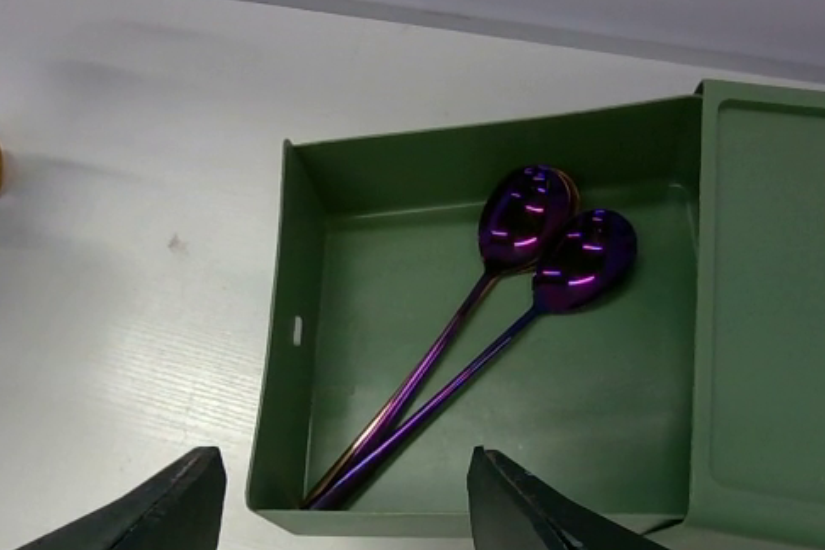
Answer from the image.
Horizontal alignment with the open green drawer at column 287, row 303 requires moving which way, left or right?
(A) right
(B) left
(B)
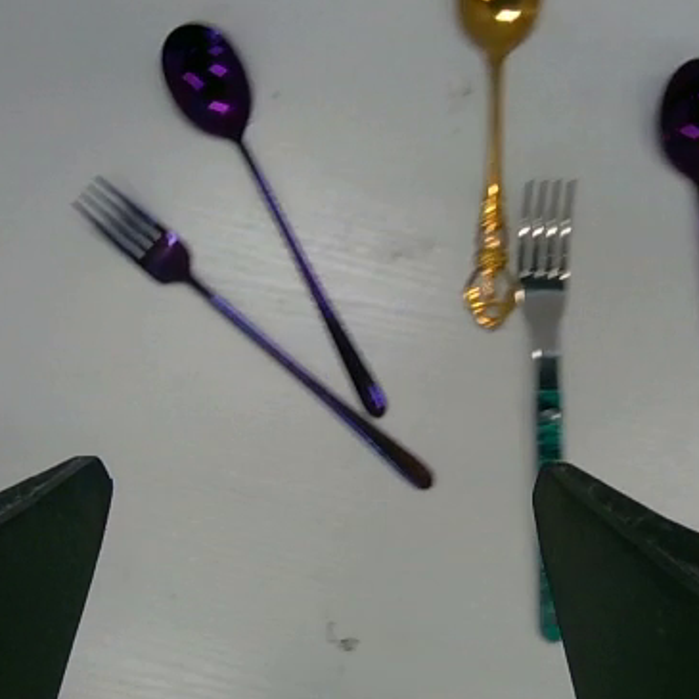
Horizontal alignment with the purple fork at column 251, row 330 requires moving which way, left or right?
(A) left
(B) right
(A)
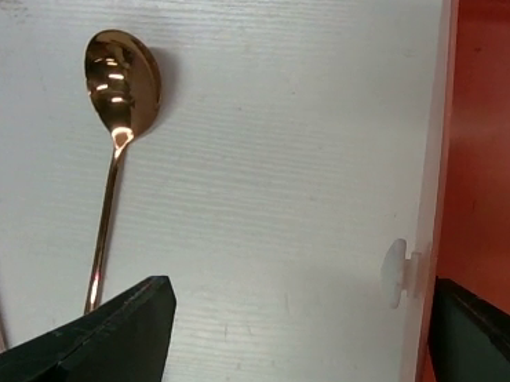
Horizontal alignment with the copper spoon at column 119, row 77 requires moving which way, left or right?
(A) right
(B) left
(B)
